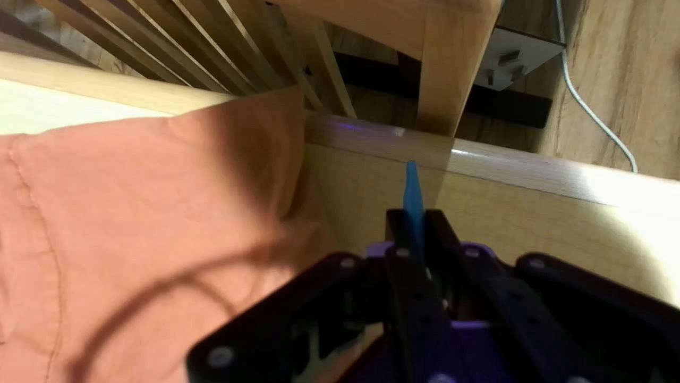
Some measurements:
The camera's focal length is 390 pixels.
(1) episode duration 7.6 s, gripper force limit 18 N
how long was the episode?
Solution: The episode lasted 7.6 s.
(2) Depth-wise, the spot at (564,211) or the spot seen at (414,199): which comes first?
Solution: The spot seen at (414,199).
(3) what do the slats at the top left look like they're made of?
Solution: Light-colored wood
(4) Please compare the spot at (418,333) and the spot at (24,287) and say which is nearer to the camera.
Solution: The spot at (418,333).
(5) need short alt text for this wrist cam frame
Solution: Gripper over pale wooden surface beside orange cloth
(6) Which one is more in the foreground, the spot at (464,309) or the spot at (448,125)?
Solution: The spot at (464,309).
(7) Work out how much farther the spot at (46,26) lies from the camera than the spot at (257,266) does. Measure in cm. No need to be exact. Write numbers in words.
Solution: One hundred five centimetres.
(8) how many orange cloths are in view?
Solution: Just one
